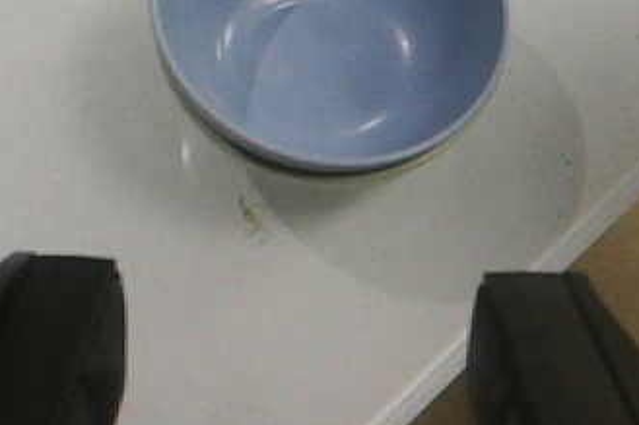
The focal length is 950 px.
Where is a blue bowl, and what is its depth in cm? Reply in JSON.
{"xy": [329, 8], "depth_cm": 40.8}
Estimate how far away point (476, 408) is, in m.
0.110
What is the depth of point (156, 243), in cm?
38.4
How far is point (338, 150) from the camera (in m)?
0.376
